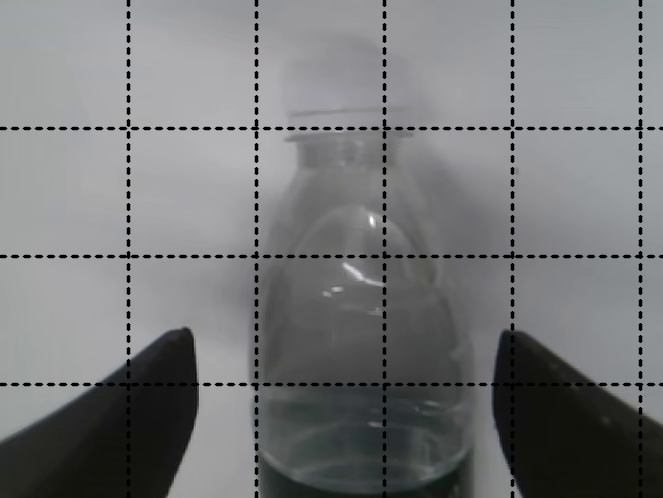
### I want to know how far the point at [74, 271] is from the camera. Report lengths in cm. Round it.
The point at [74, 271] has a depth from the camera of 16 centimetres.

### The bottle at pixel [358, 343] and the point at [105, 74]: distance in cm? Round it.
From the bottle at pixel [358, 343] to the point at [105, 74] it is 11 centimetres.

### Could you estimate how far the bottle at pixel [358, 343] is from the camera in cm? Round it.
From the lens, the bottle at pixel [358, 343] is about 15 centimetres away.

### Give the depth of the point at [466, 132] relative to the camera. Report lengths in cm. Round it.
The depth of the point at [466, 132] is 15 centimetres.

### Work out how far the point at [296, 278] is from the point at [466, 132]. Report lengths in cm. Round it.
The straight-line distance between the point at [296, 278] and the point at [466, 132] is 7 centimetres.

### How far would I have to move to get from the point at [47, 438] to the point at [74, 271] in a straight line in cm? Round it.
The point at [47, 438] and the point at [74, 271] sit about 10 centimetres from each other.

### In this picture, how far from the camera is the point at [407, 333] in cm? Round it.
The distance between the lens and the point at [407, 333] is 15 centimetres.

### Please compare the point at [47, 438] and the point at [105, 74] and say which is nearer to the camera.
Of the two, the point at [47, 438] and the point at [105, 74], the one nearest the camera is the point at [47, 438].

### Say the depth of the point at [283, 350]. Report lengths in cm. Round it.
The z-distance from the camera to the point at [283, 350] is 16 centimetres.

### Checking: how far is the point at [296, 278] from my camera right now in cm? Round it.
Seen from the camera, the point at [296, 278] lies at a depth of 16 centimetres.

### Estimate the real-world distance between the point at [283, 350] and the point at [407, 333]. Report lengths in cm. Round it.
The estimated distance from the point at [407, 333] to the point at [283, 350] is 4 centimetres.

